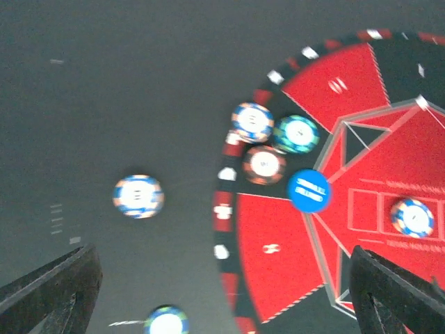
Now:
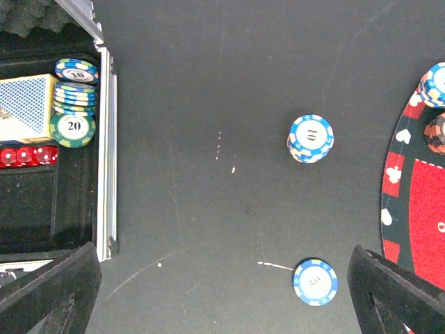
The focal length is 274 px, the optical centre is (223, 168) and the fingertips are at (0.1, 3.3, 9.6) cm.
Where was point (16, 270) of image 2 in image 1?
out of view
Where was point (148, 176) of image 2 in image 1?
out of view
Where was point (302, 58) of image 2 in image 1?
[125, 117]
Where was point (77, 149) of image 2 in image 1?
out of view
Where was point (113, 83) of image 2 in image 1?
out of view
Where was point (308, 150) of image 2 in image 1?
[135, 210]
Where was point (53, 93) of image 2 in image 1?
out of view
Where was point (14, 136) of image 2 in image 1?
out of view
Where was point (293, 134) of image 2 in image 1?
[116, 199]
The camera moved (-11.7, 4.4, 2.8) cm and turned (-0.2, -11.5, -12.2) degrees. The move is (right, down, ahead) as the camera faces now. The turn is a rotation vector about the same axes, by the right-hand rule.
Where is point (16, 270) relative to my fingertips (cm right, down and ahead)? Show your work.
In image 1: out of view, so can't triangulate
Estimated depth: about 24.6 cm
Right of the camera: about -18.9 cm
Down from the camera: about 9.3 cm
Offset = (right, down, depth) - fingertips = (-18.9, 9.3, 24.6) - (0.1, 3.3, 9.6) = (-19.0, 6.0, 15.0) cm
Would the fingertips close on that exact spot? no
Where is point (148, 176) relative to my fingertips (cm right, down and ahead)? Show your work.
In image 1: out of view, so can't triangulate
Estimated depth: about 27.5 cm
Right of the camera = (x - centre x) * depth / focal length = (148 - 223) * 27.5 / 274 = -7.5 cm
Down from the camera = (y - centre y) * depth / focal length = (176 - 168) * 27.5 / 274 = 0.8 cm
Offset = (right, down, depth) - fingertips = (-7.5, 0.8, 27.5) - (0.1, 3.3, 9.6) = (-7.6, -2.5, 17.9) cm
Would the fingertips close on that exact spot? no
